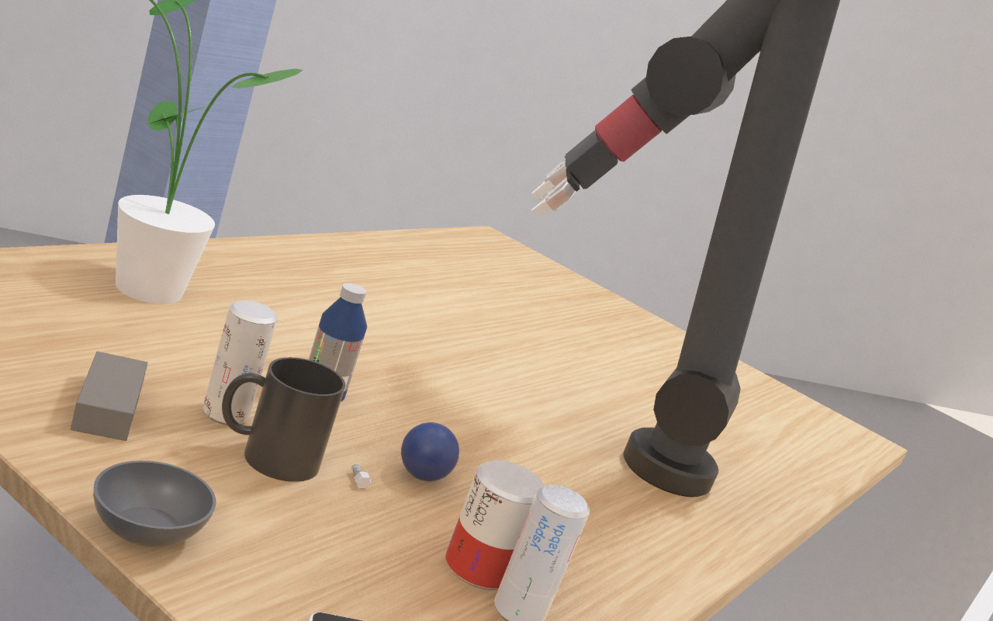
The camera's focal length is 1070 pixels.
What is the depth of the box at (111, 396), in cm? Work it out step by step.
Real span: about 5.6 cm
Endpoints: (82, 389), (137, 403)
Span in the image = sqrt((137 - 82)^2 + (403 - 389)^2) = 57 px
Depth = focal length * real span / span in the image = 1070 * 5.6 / 57 = 105.1 cm
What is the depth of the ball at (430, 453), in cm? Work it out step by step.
Real span: about 6.5 cm
Endpoints: (430, 422), (430, 480)
Span in the image = 480 - 422 = 58 px
Depth = focal length * real span / span in the image = 1070 * 6.5 / 58 = 119.9 cm
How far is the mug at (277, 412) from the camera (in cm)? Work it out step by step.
Real span: about 12.7 cm
Endpoints: (259, 471), (294, 358)
Span in the image = sqrt((294 - 259)^2 + (471 - 358)^2) = 118 px
Depth = focal length * real span / span in the image = 1070 * 12.7 / 118 = 115.2 cm
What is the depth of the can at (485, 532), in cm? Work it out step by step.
Real span: about 12.6 cm
Endpoints: (464, 582), (516, 464)
Span in the image = sqrt((516 - 464)^2 + (582 - 464)^2) = 129 px
Depth = focal length * real span / span in the image = 1070 * 12.6 / 129 = 104.5 cm
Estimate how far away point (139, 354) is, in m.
1.279
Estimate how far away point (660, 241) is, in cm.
426.0
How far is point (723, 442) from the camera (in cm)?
163.5
